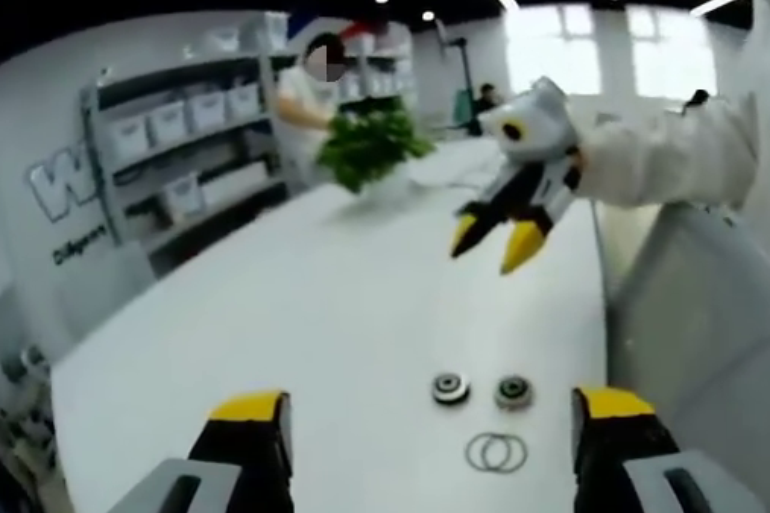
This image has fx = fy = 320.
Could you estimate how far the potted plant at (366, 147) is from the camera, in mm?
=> 885
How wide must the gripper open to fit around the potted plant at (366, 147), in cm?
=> 28.6
